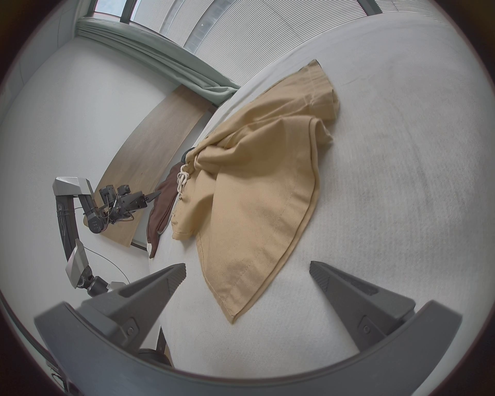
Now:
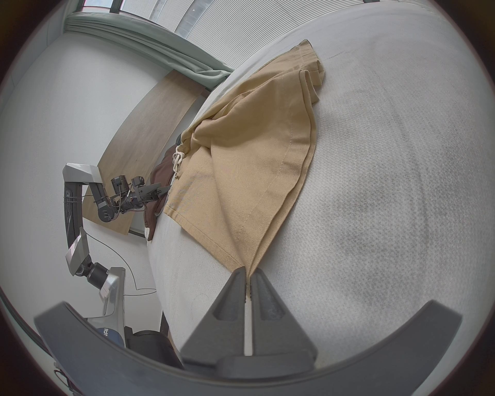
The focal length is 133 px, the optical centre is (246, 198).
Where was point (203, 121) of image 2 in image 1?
[208, 147]
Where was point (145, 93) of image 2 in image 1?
[152, 107]
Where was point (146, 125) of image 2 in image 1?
[153, 139]
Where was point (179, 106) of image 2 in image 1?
[185, 121]
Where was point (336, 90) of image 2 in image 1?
[355, 131]
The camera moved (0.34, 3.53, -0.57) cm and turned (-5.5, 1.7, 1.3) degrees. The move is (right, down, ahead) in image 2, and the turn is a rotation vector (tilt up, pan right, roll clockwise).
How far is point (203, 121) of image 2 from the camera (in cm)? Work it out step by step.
Same point in image 1: (208, 147)
Lens distortion: too large to triangulate
Estimated depth: about 21.7 cm
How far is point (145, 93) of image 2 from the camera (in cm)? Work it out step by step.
Same point in image 1: (152, 107)
Lens distortion: too large to triangulate
Estimated depth: about 76.4 cm
